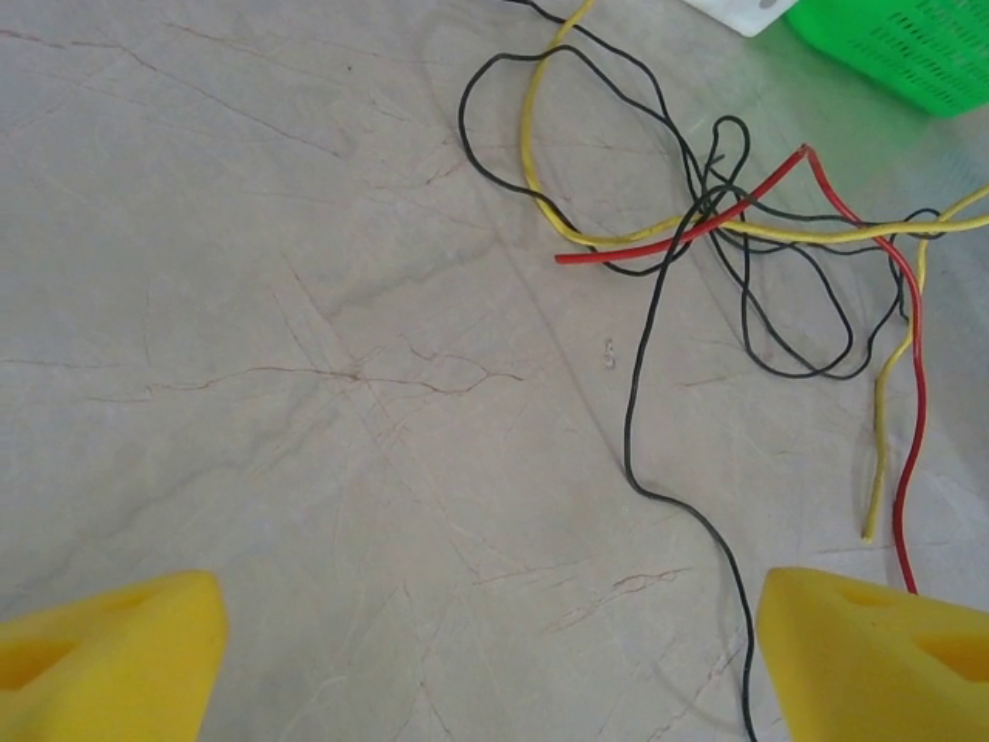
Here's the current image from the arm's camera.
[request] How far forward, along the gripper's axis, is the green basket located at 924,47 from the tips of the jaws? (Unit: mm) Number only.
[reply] 335
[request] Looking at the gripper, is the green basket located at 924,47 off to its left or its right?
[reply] right
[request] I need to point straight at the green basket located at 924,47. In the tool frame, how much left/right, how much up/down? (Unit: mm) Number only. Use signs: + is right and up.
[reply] [259, 90]
